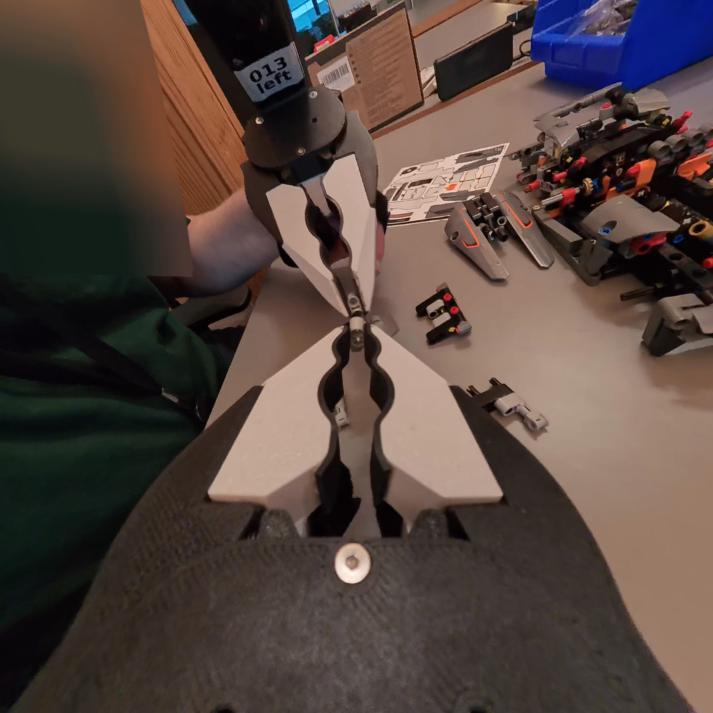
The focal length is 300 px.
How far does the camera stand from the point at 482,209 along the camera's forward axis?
0.914ft

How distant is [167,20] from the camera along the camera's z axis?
20.01 inches

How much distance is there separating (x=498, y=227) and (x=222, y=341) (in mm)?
384

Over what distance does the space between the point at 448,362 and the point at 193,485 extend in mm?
181

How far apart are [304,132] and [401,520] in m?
0.248

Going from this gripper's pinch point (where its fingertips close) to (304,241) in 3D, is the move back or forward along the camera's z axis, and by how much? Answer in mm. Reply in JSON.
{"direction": "forward", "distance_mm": 39}

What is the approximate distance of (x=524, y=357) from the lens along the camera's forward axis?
0.636ft

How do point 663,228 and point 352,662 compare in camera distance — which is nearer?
point 352,662

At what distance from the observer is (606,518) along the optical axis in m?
0.132

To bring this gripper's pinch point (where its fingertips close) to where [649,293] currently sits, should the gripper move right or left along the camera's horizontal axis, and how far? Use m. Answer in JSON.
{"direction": "right", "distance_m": 0.169}

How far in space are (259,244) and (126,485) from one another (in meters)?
0.255

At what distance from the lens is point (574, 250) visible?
8.62 inches

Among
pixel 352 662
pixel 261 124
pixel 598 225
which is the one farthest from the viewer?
pixel 261 124

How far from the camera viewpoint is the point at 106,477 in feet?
0.710

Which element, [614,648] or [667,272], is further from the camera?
[667,272]

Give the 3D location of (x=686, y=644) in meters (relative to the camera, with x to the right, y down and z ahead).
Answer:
(0.115, 0.100, 0.104)

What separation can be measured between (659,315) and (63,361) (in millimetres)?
368

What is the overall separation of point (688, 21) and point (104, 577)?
1.905ft

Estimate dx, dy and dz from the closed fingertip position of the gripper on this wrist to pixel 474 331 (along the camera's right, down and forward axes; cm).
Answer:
(8.7, -0.4, 6.9)

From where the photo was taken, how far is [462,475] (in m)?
0.068

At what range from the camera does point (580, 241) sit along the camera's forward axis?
8.43 inches

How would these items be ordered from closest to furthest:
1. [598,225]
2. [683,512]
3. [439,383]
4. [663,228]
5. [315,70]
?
[439,383] → [683,512] → [663,228] → [598,225] → [315,70]

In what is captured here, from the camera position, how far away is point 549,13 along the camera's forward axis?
16.57 inches

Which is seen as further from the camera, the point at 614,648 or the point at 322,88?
the point at 322,88

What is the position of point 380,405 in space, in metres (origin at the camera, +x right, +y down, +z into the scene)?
(0.009, 0.017, 0.106)

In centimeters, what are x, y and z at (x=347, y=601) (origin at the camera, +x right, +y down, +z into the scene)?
(-0.1, 3.7, 4.5)

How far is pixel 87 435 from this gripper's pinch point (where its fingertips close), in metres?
0.216
